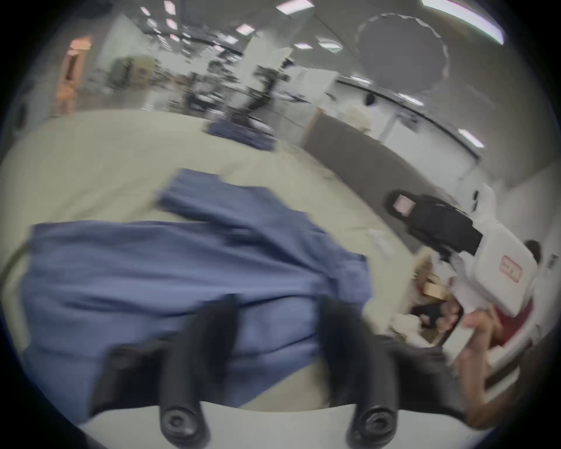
Comparing point (252, 114) and point (328, 194), the more distant object is point (252, 114).
Comparing point (266, 370) and point (376, 222), the more distant object is point (376, 222).
Comparing point (188, 296) and point (317, 243), the more distant object is point (317, 243).
From the viewpoint of this photo, point (365, 208) is 82.5 centimetres away.
The straight-line distance between point (328, 194) and point (252, 114) is 244.6 centimetres.
From point (266, 370) to point (365, 208) it is 88.0 centimetres.
The Euclidean distance from point (317, 243) to point (376, 222) measures 59.5 centimetres.
